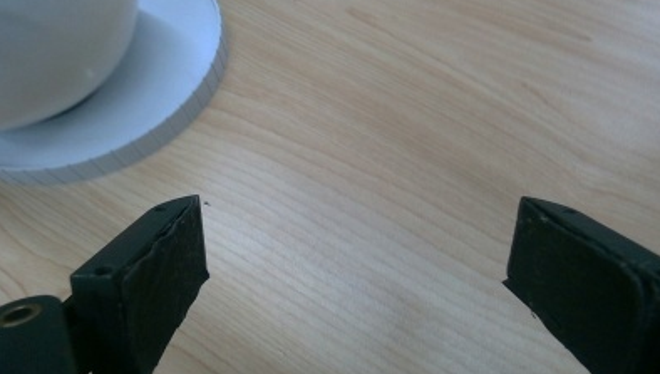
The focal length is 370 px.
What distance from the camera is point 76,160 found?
171mm

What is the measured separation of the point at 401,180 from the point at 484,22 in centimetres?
13.1

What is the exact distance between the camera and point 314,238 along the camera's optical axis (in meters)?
0.172

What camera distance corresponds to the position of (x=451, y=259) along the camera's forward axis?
169mm

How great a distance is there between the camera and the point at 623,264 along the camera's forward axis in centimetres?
6.4

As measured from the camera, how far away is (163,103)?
186 millimetres

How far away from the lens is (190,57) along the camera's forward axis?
0.657 feet

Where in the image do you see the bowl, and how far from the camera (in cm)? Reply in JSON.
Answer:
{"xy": [46, 46], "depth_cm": 13.5}

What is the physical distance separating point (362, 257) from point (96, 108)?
6.13 inches

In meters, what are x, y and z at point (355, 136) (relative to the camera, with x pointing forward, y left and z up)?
(0.197, -0.014, 0.027)

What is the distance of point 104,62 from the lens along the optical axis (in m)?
0.164

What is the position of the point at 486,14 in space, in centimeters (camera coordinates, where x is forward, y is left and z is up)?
(24.0, -10.3, 11.3)

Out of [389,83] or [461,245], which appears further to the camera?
[389,83]

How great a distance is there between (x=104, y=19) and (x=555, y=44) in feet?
0.816

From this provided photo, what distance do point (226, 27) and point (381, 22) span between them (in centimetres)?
9.8

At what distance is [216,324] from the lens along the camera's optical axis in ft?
0.509

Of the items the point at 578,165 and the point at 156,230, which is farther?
the point at 578,165

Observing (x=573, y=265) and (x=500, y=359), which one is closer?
(x=573, y=265)
